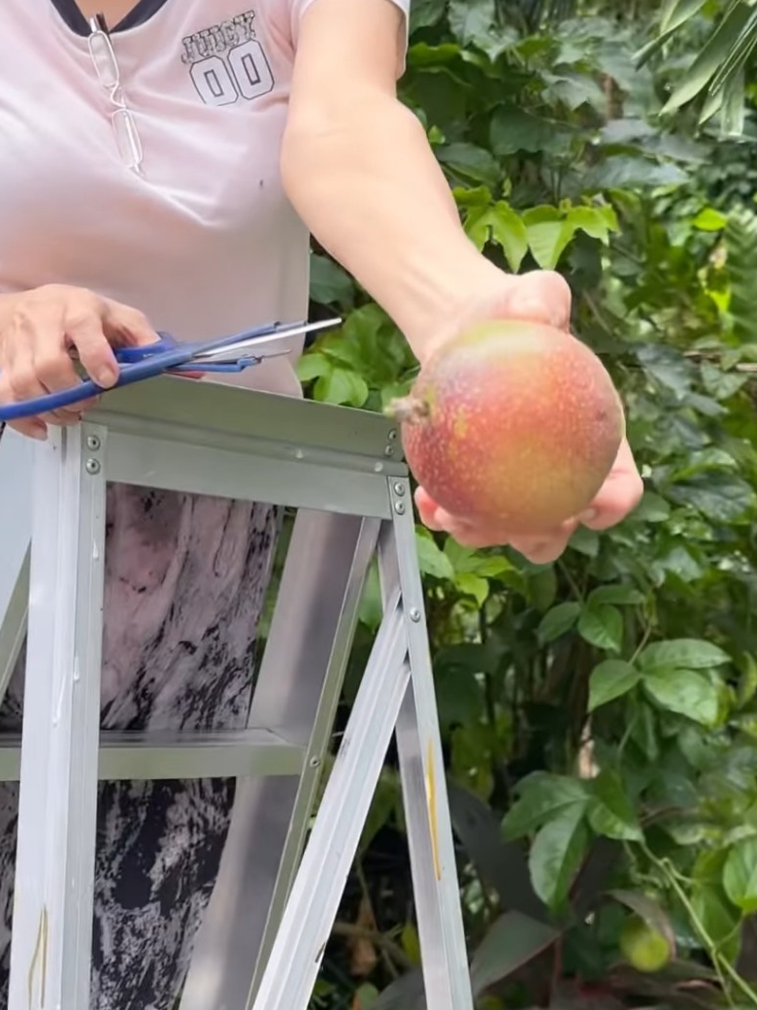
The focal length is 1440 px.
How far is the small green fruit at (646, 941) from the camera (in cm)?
137.8
